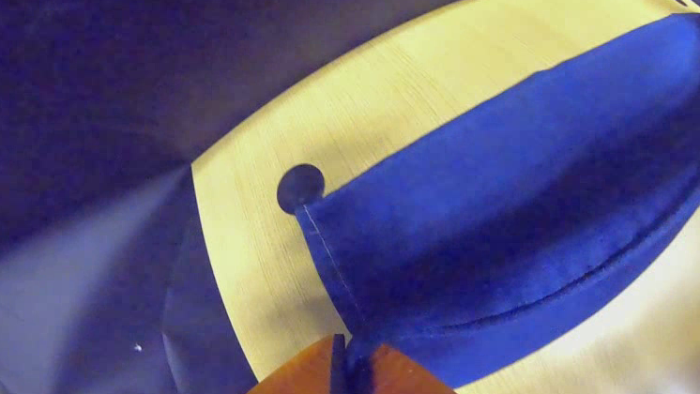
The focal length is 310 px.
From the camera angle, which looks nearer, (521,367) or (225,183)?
(521,367)

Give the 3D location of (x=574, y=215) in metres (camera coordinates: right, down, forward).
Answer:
(0.155, 0.013, 0.165)

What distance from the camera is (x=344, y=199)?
0.777 feet

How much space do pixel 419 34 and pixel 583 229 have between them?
0.254 m

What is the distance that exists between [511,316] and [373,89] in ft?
0.785

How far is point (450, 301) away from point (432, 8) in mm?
320

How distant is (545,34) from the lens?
0.214 meters

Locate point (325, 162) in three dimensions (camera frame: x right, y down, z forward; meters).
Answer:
(-0.021, -0.033, 0.255)

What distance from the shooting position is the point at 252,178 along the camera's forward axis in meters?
0.282

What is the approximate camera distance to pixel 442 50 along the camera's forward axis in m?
0.248

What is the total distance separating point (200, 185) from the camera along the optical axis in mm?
310

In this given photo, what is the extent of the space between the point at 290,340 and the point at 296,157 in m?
0.184

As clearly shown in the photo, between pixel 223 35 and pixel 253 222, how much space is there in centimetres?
18.8

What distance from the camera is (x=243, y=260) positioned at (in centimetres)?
26.0

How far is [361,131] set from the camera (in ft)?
0.826

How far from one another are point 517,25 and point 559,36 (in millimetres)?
48

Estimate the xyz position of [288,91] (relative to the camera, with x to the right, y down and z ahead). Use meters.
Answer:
(-0.066, -0.128, 0.299)

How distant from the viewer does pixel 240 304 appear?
0.816ft

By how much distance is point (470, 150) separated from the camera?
21.0 cm

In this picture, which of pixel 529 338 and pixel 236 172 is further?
pixel 236 172

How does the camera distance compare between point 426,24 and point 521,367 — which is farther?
point 426,24
